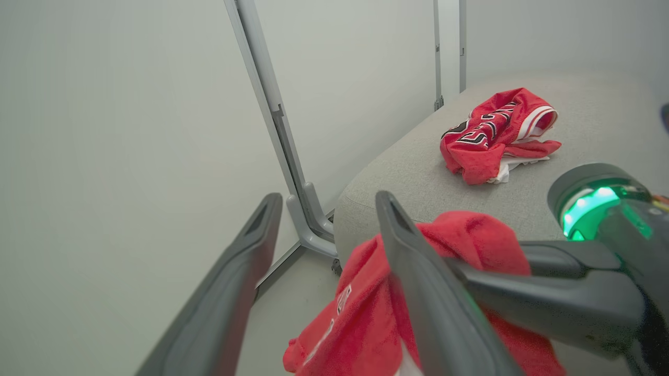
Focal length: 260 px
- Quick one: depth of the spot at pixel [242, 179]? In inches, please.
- around 25.5in
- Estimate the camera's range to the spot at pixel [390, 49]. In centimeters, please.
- around 103.9cm
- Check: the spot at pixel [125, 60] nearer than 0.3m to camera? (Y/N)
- N
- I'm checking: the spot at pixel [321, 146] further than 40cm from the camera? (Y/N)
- Y
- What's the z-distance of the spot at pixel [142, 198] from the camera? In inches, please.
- around 19.2in
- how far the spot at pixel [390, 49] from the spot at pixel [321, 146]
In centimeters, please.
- around 54.2cm
